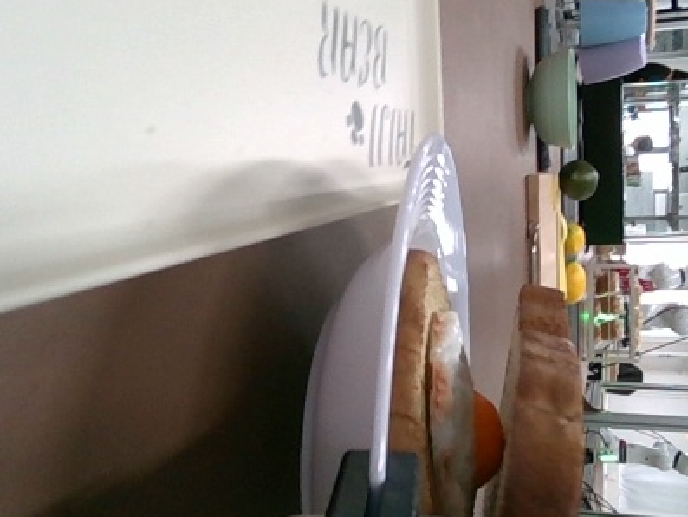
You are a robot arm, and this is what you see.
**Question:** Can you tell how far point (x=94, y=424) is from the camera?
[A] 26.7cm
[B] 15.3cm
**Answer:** B

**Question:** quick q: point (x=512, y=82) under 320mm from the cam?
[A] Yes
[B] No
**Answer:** B

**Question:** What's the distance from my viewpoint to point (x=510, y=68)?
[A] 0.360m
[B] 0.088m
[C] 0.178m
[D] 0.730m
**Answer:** D

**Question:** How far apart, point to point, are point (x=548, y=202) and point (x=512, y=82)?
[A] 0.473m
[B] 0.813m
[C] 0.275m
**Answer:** C

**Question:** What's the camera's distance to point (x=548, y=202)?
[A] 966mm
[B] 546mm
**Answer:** A

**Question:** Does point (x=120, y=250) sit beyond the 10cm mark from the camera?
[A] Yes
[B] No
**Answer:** A

